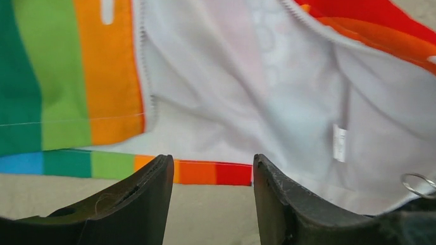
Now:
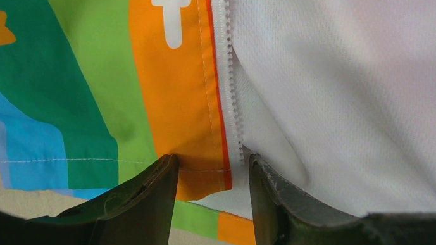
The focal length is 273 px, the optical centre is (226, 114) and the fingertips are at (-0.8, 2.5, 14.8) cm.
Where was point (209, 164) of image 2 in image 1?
[128, 110]
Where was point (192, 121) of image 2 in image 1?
[118, 76]
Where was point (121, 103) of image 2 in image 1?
[57, 65]
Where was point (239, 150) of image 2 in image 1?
[150, 97]
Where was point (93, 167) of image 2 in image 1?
[13, 132]
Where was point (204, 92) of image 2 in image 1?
[125, 57]
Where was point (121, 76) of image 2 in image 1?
[63, 42]
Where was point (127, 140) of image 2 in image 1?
[54, 101]
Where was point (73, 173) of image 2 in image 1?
out of view
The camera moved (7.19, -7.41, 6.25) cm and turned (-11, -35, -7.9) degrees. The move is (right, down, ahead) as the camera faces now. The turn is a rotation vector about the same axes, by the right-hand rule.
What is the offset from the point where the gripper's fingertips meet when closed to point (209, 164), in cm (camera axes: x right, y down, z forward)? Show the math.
In image 1: (128, 110)
Lens distortion: small
Without the rotation = (128, 110) rotated by (11, 35, 7.9) degrees = (306, 54)
Parallax in y = 54 - 164 = -110 px
Pixels from centre = 54 - 114 = -60 px
Depth = (focal length * move down - pixels from centre * move ahead) / parallax = (273 * (-7.41) - (-60) * 6.25) / (-110) = (-2022.93 - (-375)) / (-110) = -1647.93 / (-110) = 15.0 cm
Right of the camera = (x - centre x) * depth / focal length = (209 - 226) * 15.0 / 273 = -0.9 cm
Down from the camera = (y - centre y) * depth / focal length = (164 - 114) * 15.0 / 273 = 2.7 cm
From the fingertips = (right, down, depth) - fingertips = (-0.9, 2.7, 15.0) - (-0.8, 2.5, 14.8) = (-0.1, 0.2, 0.2) cm
Between the fingers? yes
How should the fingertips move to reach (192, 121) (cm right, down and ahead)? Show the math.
In image 1: (118, 76)
Lens distortion: small
Without the rotation = (118, 76) rotated by (11, 35, 7.9) degrees = (300, 19)
Parallax in x = 300 - 192 = 108 px
Pixels from centre = 300 - 226 = 74 px
Depth = (focal length * move right - pixels from centre * move ahead) / parallax = (273 * 7.19 - 74 * 6.25) / 108 = (1962.87 - 462.5) / 108 = 1500.37 / 108 = 13.9 cm
Right of the camera = (x - centre x) * depth / focal length = (192 - 226) * 13.9 / 273 = -1.7 cm
Down from the camera = (y - centre y) * depth / focal length = (121 - 114) * 13.9 / 273 = 0.4 cm
From the fingertips = (right, down, depth) - fingertips = (-1.7, 0.4, 13.9) - (-0.8, 2.5, 14.8) = (-0.9, -2.1, -0.9) cm
Between the fingers? no
